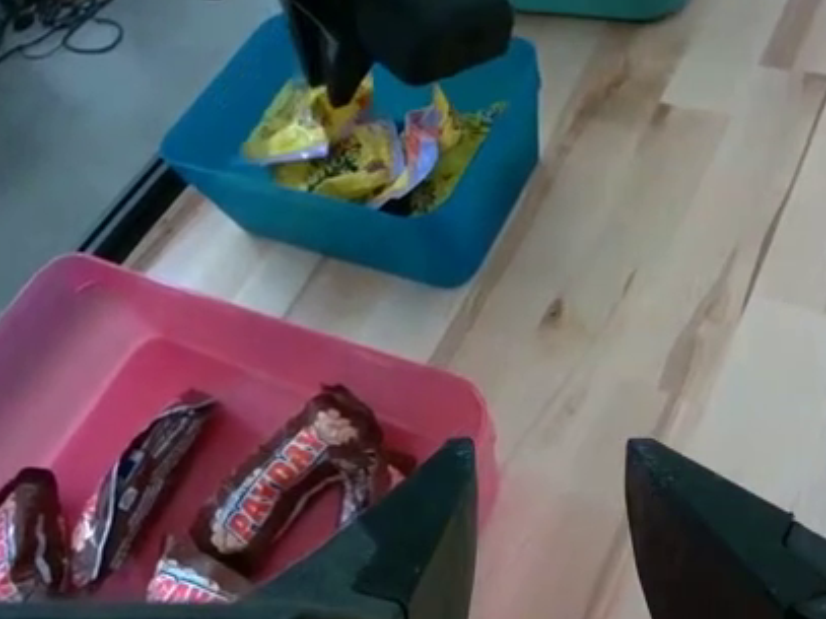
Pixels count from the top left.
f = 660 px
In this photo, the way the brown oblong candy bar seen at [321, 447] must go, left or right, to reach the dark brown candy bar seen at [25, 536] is left.
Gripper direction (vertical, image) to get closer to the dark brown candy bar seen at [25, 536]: down.
